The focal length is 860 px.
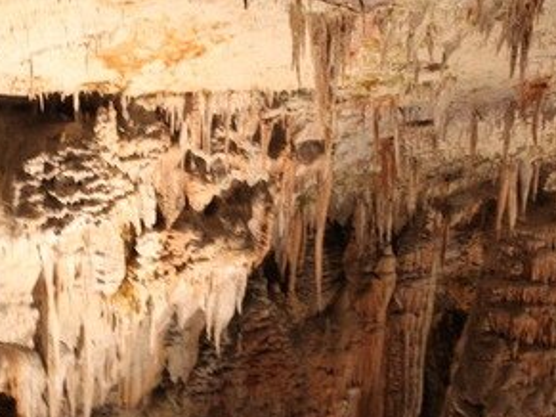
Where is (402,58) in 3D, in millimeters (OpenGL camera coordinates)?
(997, 1206, -7098)

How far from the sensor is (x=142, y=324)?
8558 millimetres

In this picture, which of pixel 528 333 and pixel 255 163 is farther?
pixel 528 333

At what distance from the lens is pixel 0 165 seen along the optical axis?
23.2ft

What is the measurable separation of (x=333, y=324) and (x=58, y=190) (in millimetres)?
4989

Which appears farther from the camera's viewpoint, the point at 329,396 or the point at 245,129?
the point at 329,396

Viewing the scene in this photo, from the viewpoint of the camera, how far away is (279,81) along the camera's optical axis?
762cm

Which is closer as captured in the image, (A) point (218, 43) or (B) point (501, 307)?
(A) point (218, 43)

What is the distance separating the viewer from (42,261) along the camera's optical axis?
7.43m

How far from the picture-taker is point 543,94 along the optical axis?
8.09 m

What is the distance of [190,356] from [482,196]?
4.06m

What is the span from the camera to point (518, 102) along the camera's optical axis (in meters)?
8.31

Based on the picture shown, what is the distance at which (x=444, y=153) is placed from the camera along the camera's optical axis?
32.1 ft

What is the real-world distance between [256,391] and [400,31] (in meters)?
5.54

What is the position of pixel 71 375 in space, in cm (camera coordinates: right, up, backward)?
(-204, -165, -832)

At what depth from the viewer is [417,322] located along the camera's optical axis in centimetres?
1132

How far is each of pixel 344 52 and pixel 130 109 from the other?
2.13m

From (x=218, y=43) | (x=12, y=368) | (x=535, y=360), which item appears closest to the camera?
(x=218, y=43)

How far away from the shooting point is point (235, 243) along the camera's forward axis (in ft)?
27.2

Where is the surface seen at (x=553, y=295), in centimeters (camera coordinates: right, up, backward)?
(318, -101, -1011)

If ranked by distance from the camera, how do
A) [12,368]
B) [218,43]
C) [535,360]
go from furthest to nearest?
[535,360]
[12,368]
[218,43]

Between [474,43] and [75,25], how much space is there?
2990mm

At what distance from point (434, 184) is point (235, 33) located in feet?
15.7
